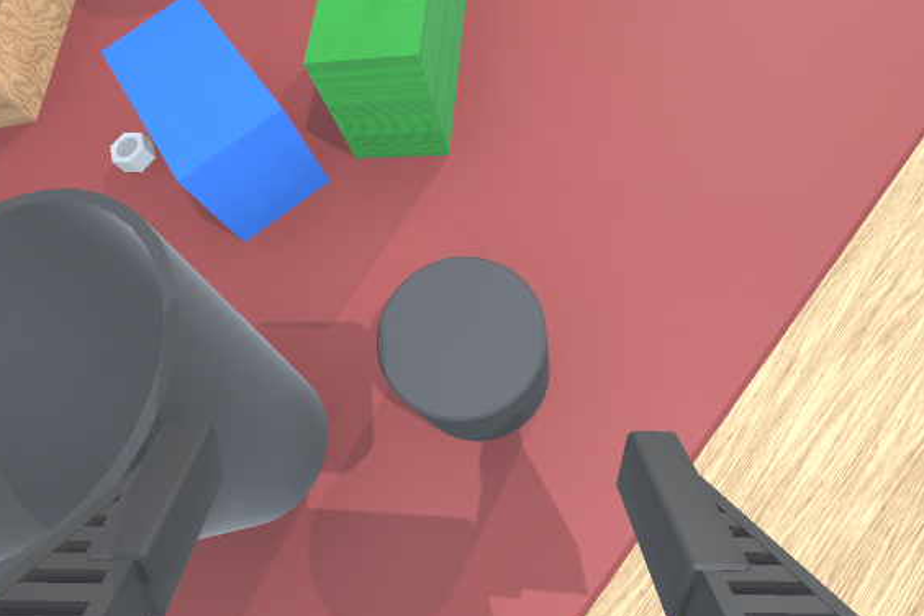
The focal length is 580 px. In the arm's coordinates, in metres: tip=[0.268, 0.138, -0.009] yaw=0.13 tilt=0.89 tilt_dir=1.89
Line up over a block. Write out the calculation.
Block: at (392, 22)
Spot straight below the gripper: (483, 488)
Error right in the image ≈ -0.022 m
Error up in the image ≈ 0.144 m
Image right, in the arm's axes = (cos(yaw), sin(yaw)) = (cos(0.13), sin(0.13)) = (0.992, 0.130)
Image up, in the arm's axes = (-sin(yaw), cos(yaw)) = (-0.130, 0.992)
Move = error right · image right + error up · image up = -0.022 · (0.992, 0.130) + 0.144 · (-0.130, 0.992) = (-0.041, 0.140) m
New position = tip + move = (0.268, 0.138) + (-0.041, 0.140) = (0.227, 0.278) m
Length of the move = √((-0.041)² + 0.140²) = 0.146 m
Lined up before moving (within 0.02 m)? 0.146 ≥ 0.02, so no
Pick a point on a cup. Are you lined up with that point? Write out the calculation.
Cup: at (72, 382)
Spot straight below the gripper: (483, 488)
Error right in the image ≈ -0.110 m
Error up in the image ≈ 0.024 m
Image right, in the arm's axes = (cos(yaw), sin(yaw)) = (cos(0.13), sin(0.13)) = (0.992, 0.130)
Image up, in the arm's axes = (-sin(yaw), cos(yaw)) = (-0.130, 0.992)
Move = error right · image right + error up · image up = -0.110 · (0.992, 0.130) + 0.024 · (-0.130, 0.992) = (-0.112, 0.010) m
New position = tip + move = (0.268, 0.138) + (-0.112, 0.010) = (0.156, 0.148) m
Length of the move = √((-0.112)² + 0.010²) = 0.112 m
Lined up (within 0.02 m)? 0.112 ≥ 0.02, so no
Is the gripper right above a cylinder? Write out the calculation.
Cylinder: at (466, 348)
Spot straight below the gripper: (483, 488)
Error right in the image ≈ 0.000 m
Error up in the image ≈ 0.034 m
Image right, in the arm's axes = (cos(yaw), sin(yaw)) = (cos(0.13), sin(0.13)) = (0.992, 0.130)
Image up, in the arm's axes = (-sin(yaw), cos(yaw)) = (-0.130, 0.992)
Move = error right · image right + error up · image up = 0.000 · (0.992, 0.130) + 0.034 · (-0.130, 0.992) = (-0.004, 0.034) m
New position = tip + move = (0.268, 0.138) + (-0.004, 0.034) = (0.264, 0.172) m
Length of the move = √((-0.004)² + 0.034²) = 0.034 m
Lined up (within 0.02 m)? 0.034 ≥ 0.02, so no
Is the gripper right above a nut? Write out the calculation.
Nut: at (128, 149)
Spot straight below the gripper: (483, 488)
Error right in the image ≈ -0.163 m
Error up in the image ≈ 0.148 m
Image right, in the arm's axes = (cos(yaw), sin(yaw)) = (cos(0.13), sin(0.13)) = (0.992, 0.130)
Image up, in the arm's axes = (-sin(yaw), cos(yaw)) = (-0.130, 0.992)
Move = error right · image right + error up · image up = -0.163 · (0.992, 0.130) + 0.148 · (-0.130, 0.992) = (-0.181, 0.126) m
New position = tip + move = (0.268, 0.138) + (-0.181, 0.126) = (0.087, 0.264) m
Length of the move = √((-0.181)² + 0.126²) = 0.221 m
Lined up (within 0.02 m)? 0.221 ≥ 0.02, so no
